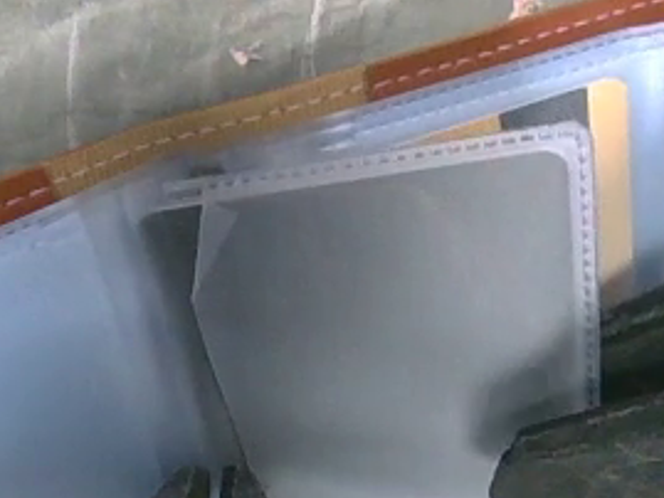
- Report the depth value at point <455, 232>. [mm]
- The camera is 131 mm from point <455, 232>.
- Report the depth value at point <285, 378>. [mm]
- The camera is 138 mm from point <285, 378>.
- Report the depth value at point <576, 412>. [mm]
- The camera is 140 mm from point <576, 412>.
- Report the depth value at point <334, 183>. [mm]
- The camera is 127 mm from point <334, 183>.
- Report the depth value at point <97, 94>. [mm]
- The camera is 123 mm from point <97, 94>.
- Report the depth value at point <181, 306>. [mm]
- The camera is 131 mm from point <181, 306>.
